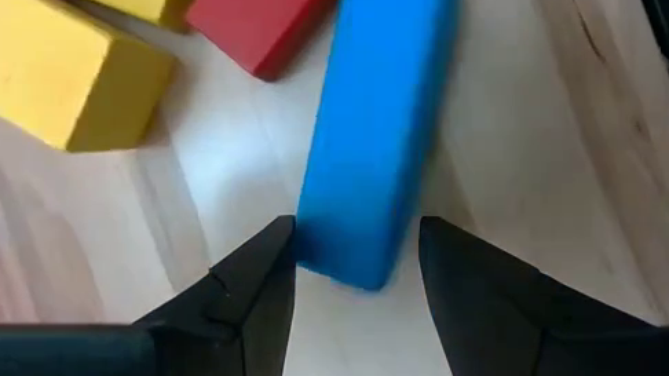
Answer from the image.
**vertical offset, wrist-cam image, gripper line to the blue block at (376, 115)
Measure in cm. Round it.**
3 centimeters up

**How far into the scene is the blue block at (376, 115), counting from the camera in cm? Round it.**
around 10 centimeters

